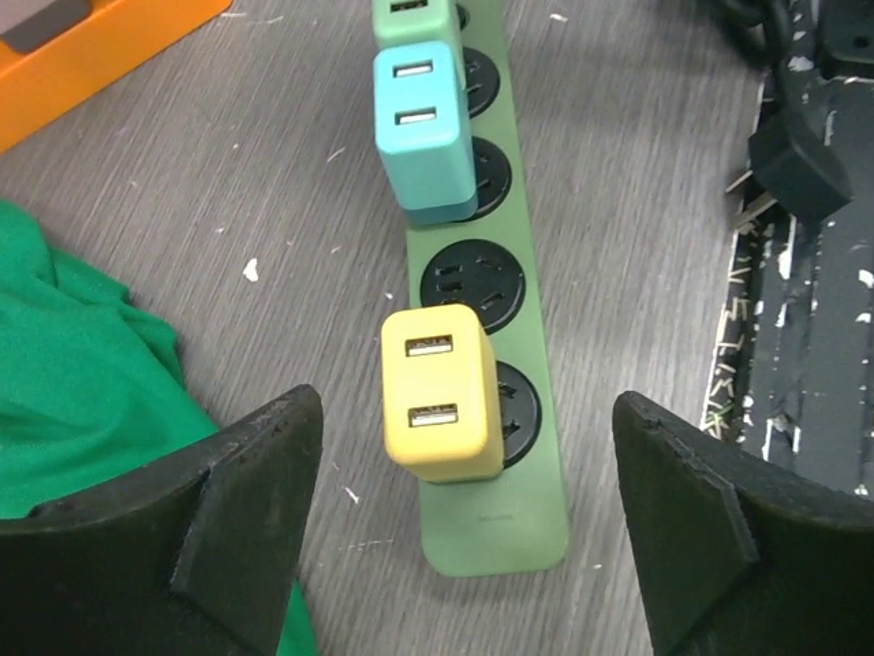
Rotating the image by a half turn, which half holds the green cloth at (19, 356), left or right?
right
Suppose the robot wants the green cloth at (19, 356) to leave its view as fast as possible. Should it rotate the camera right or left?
right
